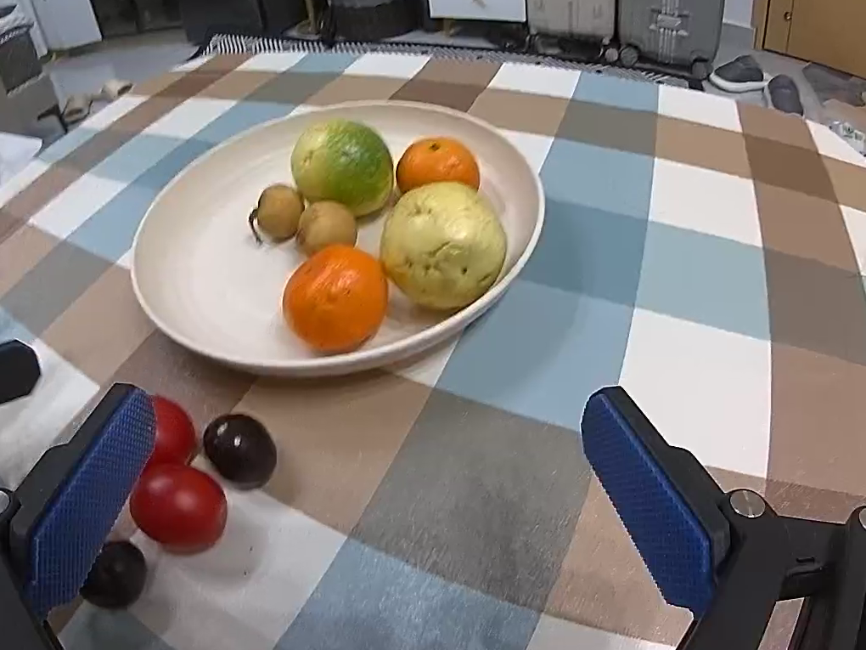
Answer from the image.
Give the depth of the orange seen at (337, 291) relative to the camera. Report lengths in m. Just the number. 0.182
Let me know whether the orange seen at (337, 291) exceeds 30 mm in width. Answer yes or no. yes
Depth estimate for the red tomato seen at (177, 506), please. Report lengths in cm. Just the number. 13.6
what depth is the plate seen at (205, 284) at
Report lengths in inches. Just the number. 9.6
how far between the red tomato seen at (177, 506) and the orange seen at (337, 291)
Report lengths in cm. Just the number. 9.1
